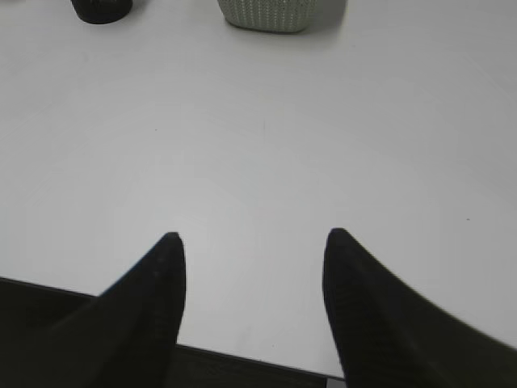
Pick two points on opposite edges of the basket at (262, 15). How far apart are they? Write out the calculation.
Actual size ≈ 11.1 cm
Opposite edges: (224, 16), (312, 16)
Apparent size = 312 - 224 = 88 px
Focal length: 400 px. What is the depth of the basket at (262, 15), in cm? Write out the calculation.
Depth = focal length · actual size / apparent size = 400 · 11.1 / 88 = 50.5 cm
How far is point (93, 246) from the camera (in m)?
0.362
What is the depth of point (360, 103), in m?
0.451
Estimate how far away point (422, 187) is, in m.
0.392
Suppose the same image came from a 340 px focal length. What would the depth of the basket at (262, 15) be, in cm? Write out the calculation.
Depth = focal length · actual size / apparent size = 340 · 11.1 / 88 = 42.9 cm
